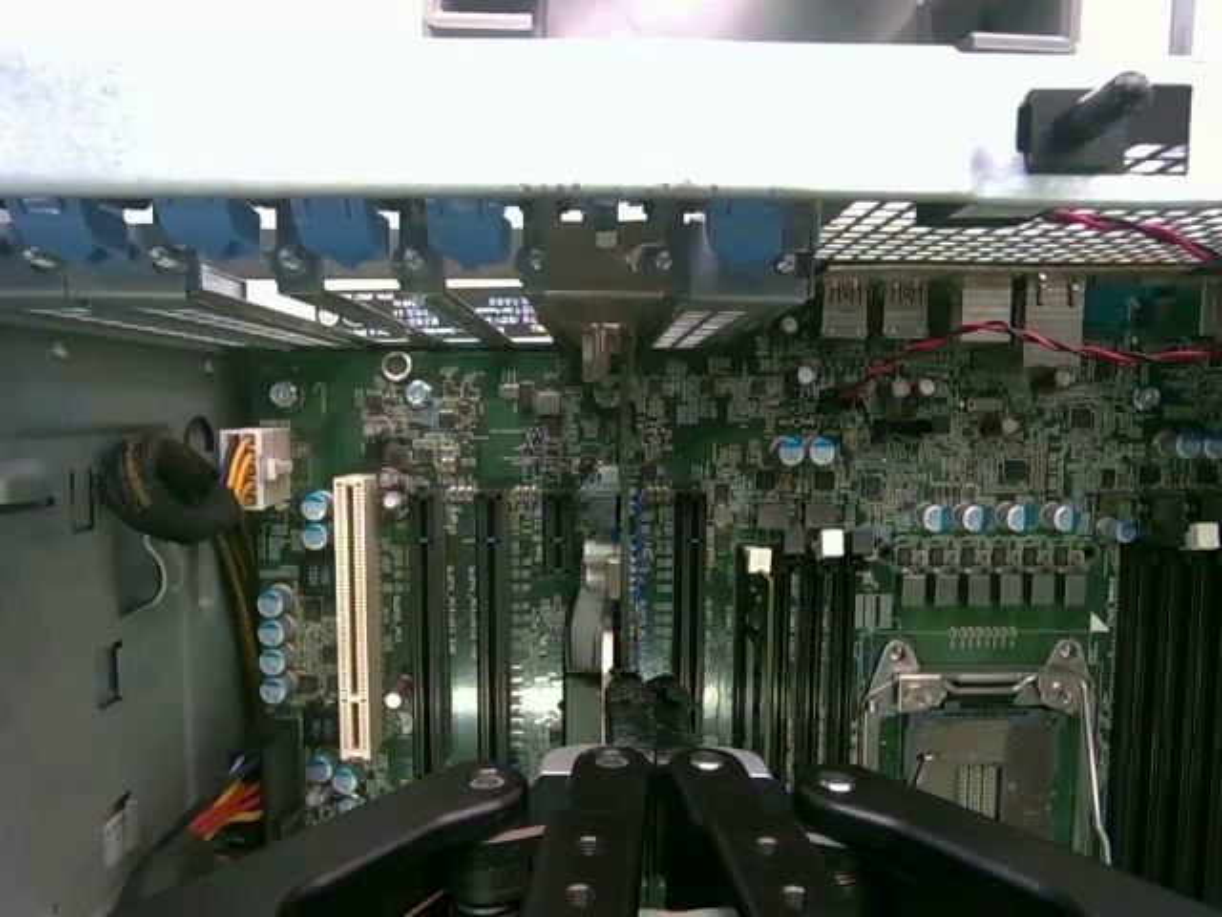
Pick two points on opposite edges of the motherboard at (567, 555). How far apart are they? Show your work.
True size: about 27.5 cm
Opposite edges: (258, 542), (1119, 580)
Size in pixels = sqrt((1119 - 258)^2 + (580 - 542)^2) = 862 px
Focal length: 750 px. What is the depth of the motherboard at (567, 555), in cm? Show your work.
Distance from the camera = focal length * true size / size in pixels = 750 * 27.5 / 862 = 23.9 cm
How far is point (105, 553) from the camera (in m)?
0.176
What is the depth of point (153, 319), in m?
0.152
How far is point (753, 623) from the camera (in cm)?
23.6
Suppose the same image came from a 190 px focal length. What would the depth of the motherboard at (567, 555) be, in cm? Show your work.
Distance from the camera = focal length * true size / size in pixels = 190 * 27.5 / 862 = 6.1 cm
